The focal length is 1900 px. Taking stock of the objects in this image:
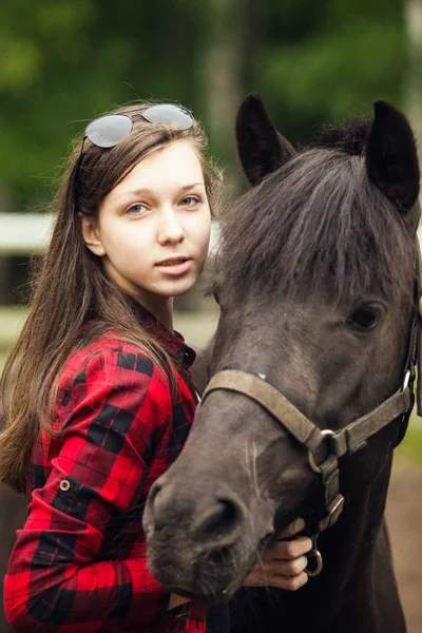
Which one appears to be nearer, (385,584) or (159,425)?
(159,425)

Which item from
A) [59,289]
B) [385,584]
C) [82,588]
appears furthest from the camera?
[385,584]

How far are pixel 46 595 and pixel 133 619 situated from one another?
321mm

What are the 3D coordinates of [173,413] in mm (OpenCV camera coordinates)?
(-95, 244, 4820)

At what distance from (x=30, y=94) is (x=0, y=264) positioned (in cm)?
296

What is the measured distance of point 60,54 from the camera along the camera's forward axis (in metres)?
32.5

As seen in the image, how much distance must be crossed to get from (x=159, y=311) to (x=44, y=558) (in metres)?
1.28

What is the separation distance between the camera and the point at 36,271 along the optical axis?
20.5 ft

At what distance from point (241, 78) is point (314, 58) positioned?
11.2ft

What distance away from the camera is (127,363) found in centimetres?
463

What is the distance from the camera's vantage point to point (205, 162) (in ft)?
18.9

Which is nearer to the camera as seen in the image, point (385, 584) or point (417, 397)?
point (417, 397)

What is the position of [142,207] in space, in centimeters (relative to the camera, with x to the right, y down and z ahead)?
(-18, -29, 509)

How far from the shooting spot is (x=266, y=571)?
4867 millimetres

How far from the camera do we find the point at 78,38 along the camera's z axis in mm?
33062

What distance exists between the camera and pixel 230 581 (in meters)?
4.12

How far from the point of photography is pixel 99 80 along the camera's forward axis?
31922 mm

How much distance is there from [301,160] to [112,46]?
28.1 m

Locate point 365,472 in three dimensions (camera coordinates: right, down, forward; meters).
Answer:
(0.40, 0.41, 4.96)

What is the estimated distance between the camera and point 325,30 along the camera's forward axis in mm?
31641

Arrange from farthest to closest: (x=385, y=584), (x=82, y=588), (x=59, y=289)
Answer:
(x=385, y=584), (x=59, y=289), (x=82, y=588)

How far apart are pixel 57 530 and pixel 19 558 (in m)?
0.12

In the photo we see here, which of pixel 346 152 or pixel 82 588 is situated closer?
pixel 82 588
